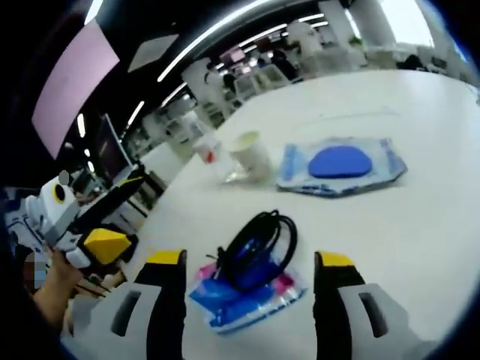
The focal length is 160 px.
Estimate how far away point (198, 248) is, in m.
0.259
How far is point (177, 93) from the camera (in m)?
4.394
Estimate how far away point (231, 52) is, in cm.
250.2
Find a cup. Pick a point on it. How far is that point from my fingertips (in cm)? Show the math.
Where the fingertips would meet: pixel (260, 247), depth ≈ 12.8 cm
Cup: pixel (247, 149), depth ≈ 26.1 cm
Ahead = object depth − fingertip depth = 26.1 − 12.8 = 13.3 cm
Right of the fingertips ≈ -1.0 cm
Down from the fingertips ≈ -11.0 cm
Distance = √(ahead² + right² + down²) = √(13.3² + (-1.0)² + (-11.0)²) = 17.3 cm
